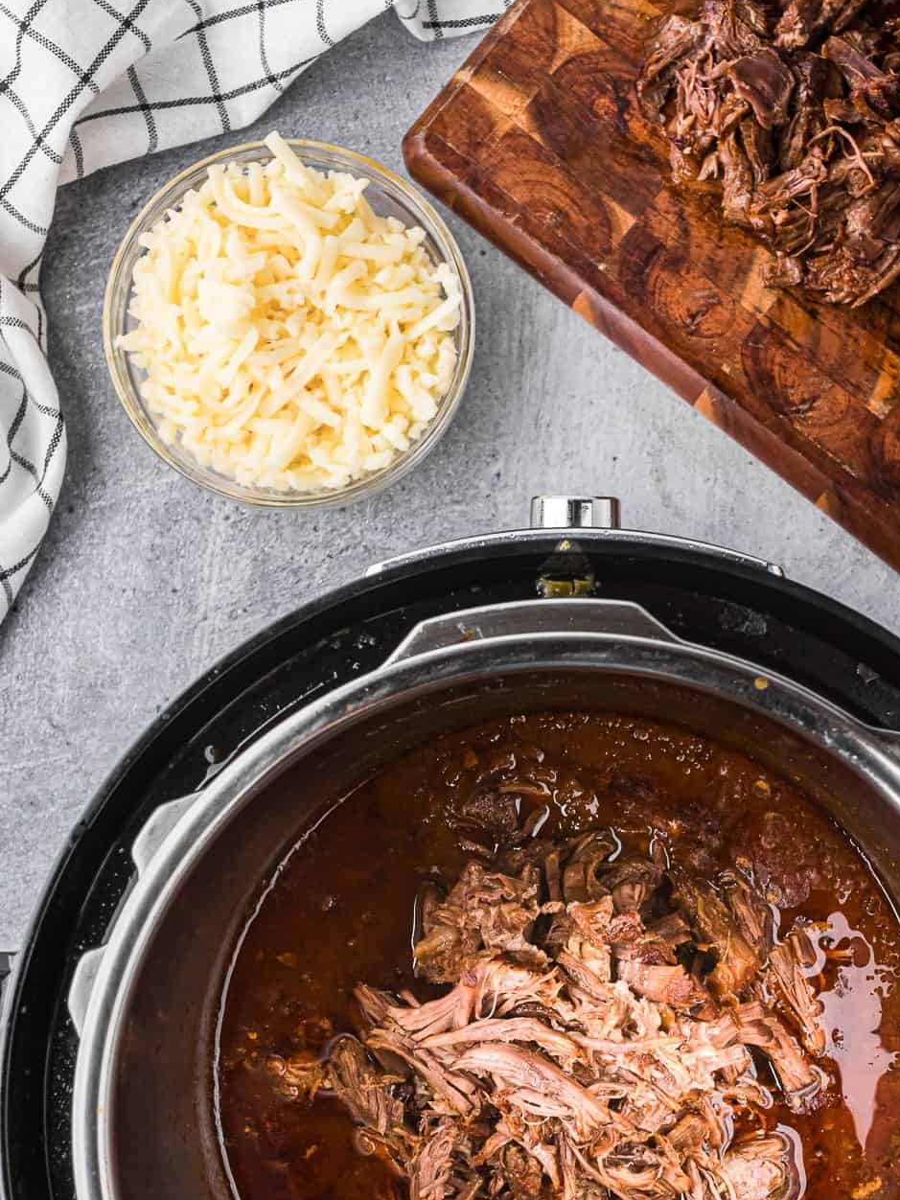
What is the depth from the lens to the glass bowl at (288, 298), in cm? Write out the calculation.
Opposite edges: (279, 134), (279, 509)
True size across the line of sight ≈ 12.3 cm
Size in the image = 509 − 134 = 375 px
Focal length ≈ 2490 px
Depth = focal length × true size / size in the image = 2490 × 12.3 / 375 = 81.7 cm
